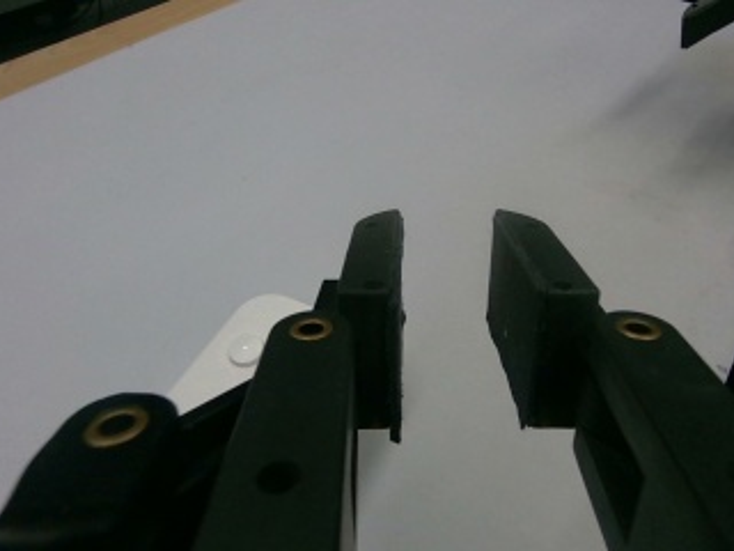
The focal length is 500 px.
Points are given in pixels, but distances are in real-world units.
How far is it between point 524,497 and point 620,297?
4.76 inches

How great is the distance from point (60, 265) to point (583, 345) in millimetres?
299

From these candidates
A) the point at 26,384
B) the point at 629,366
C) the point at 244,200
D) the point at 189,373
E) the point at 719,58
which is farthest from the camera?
the point at 719,58

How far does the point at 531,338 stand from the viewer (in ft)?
0.263

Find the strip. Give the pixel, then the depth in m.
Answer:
(228, 352), 0.211 m

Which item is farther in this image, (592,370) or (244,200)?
(244,200)

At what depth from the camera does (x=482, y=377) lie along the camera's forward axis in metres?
0.229

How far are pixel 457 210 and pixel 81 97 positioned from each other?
0.315 meters

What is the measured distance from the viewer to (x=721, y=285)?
0.254 meters

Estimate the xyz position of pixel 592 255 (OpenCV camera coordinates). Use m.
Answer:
(0.129, -0.011, 0.273)

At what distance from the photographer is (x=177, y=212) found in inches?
12.47

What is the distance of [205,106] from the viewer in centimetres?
39.3

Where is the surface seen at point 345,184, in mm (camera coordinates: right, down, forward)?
(-13, -59, 325)

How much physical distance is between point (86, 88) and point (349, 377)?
447mm

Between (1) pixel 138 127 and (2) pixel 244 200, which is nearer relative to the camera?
(2) pixel 244 200

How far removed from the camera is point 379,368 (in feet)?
0.272

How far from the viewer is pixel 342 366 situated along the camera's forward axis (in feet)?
0.227

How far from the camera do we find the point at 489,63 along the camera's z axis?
1.376ft
